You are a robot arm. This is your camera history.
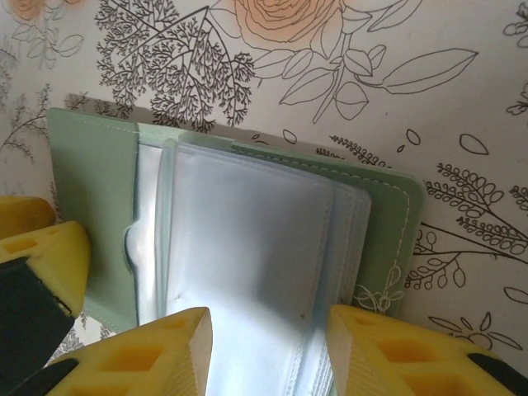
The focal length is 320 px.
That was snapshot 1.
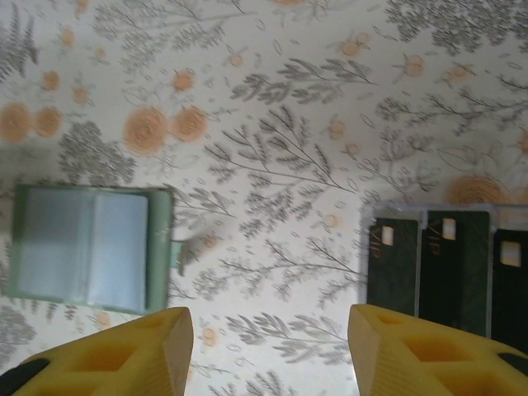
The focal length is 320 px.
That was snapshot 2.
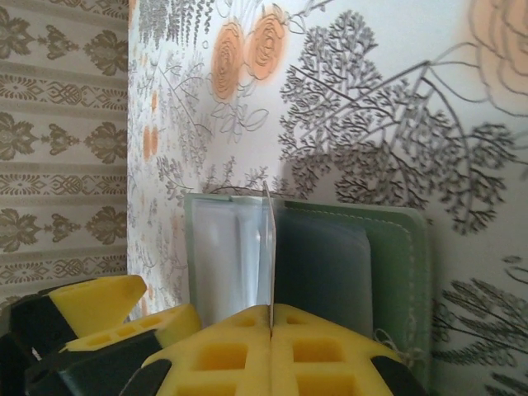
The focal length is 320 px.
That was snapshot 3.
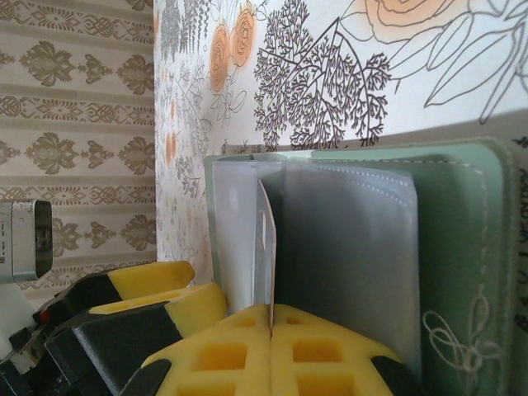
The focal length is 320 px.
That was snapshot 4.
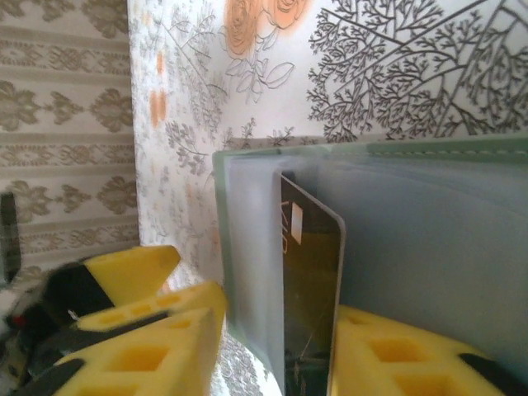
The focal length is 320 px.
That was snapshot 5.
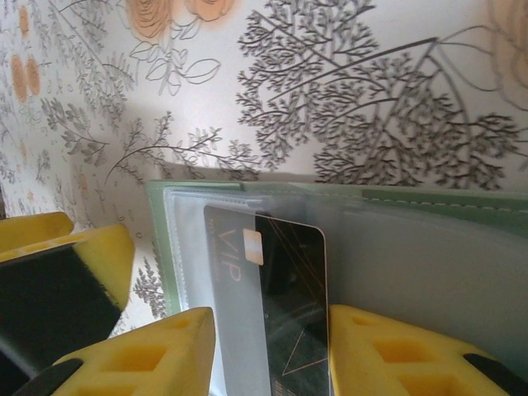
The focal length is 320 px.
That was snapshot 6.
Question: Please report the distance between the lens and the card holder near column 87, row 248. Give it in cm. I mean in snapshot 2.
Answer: 28.2

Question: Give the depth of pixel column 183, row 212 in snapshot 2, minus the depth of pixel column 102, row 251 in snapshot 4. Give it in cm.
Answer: -30.9

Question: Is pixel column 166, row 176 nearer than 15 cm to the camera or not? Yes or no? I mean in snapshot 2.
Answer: No.

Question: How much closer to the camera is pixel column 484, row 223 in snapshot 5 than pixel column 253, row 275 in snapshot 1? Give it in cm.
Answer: 4.1

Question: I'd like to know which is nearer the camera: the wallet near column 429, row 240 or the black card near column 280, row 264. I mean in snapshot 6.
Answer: wallet

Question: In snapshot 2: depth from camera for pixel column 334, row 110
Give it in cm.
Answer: 24.0

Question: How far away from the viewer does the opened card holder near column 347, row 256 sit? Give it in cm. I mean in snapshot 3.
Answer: 9.2

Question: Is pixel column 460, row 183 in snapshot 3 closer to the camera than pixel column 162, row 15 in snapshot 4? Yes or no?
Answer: Yes.

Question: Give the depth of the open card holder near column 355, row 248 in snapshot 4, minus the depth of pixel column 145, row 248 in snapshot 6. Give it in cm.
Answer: -9.6

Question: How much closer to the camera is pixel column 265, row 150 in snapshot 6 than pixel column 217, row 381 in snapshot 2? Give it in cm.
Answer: 14.0

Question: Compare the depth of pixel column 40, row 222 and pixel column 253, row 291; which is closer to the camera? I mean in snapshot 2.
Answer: pixel column 253, row 291

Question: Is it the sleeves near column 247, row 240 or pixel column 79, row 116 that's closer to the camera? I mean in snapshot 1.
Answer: sleeves near column 247, row 240

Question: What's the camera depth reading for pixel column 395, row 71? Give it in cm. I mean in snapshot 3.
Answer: 8.2

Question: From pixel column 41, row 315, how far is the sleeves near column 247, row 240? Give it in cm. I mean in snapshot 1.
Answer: 8.6

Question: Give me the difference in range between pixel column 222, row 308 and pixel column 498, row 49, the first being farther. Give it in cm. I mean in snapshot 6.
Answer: 6.9

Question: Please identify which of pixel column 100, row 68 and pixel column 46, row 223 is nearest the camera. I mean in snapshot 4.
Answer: pixel column 46, row 223

